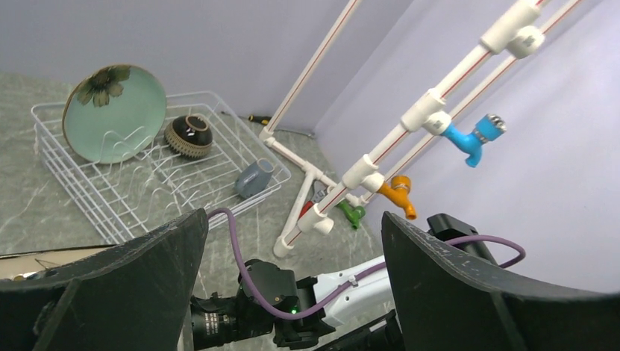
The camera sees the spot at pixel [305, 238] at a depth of 830 millimetres.
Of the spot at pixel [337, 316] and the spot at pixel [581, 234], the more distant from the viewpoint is the spot at pixel [581, 234].
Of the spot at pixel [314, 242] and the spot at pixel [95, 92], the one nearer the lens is the spot at pixel [95, 92].
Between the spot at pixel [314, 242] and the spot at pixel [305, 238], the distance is 26 millimetres.
